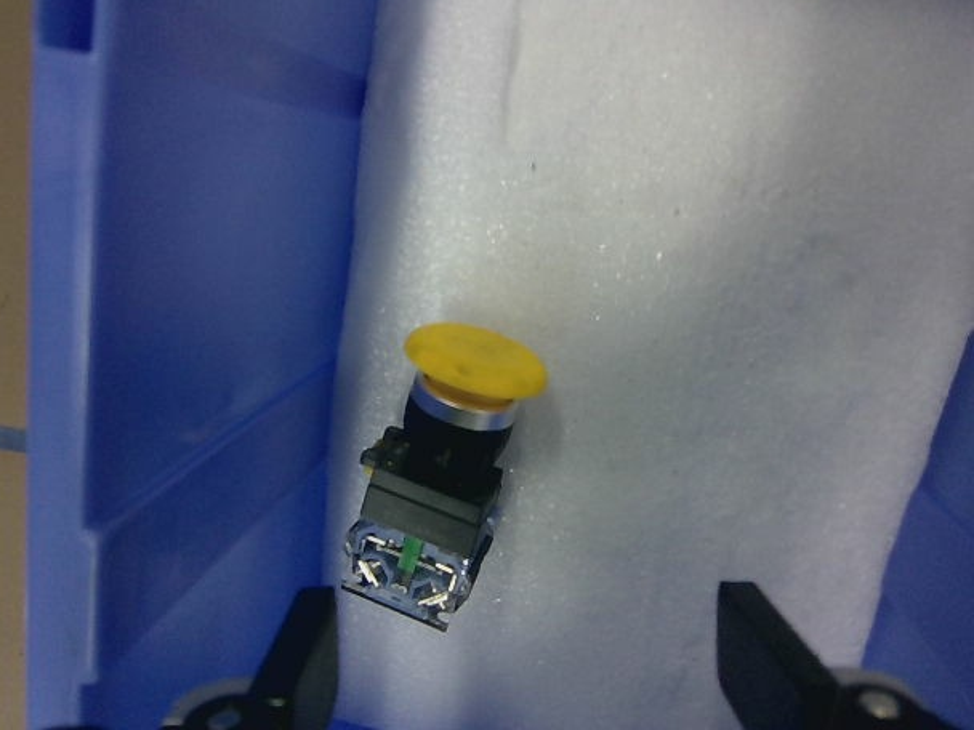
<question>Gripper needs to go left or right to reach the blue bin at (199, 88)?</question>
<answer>left</answer>
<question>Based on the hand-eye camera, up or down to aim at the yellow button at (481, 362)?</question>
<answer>up</answer>
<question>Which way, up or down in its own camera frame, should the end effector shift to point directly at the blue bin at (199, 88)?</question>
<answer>up</answer>
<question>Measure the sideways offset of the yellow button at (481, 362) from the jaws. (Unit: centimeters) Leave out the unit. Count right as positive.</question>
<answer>-0.9</answer>
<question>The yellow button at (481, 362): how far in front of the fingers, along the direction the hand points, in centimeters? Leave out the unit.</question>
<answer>4.1</answer>
